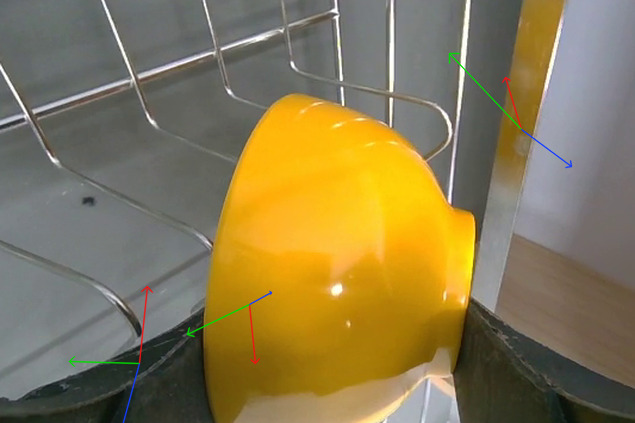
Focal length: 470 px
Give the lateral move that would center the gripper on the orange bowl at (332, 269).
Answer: 0.2cm to the left
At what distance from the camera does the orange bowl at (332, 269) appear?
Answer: 10.9cm
